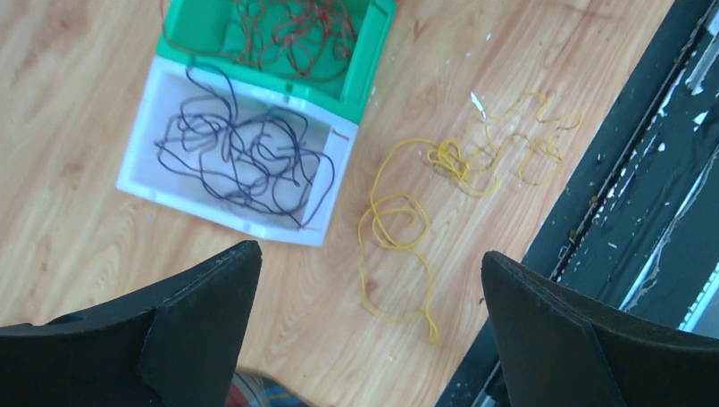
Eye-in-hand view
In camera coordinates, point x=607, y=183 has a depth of 36.5 centimetres.
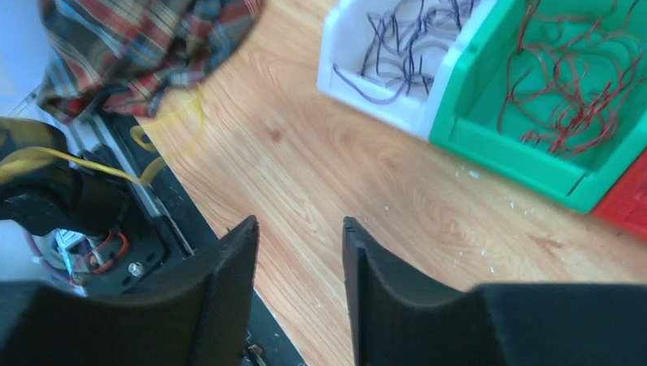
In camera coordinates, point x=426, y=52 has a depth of 33.9 centimetres.
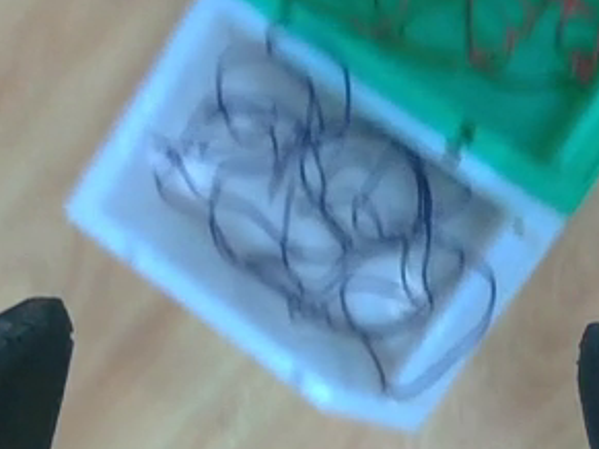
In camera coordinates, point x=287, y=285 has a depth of 42.1 centimetres.
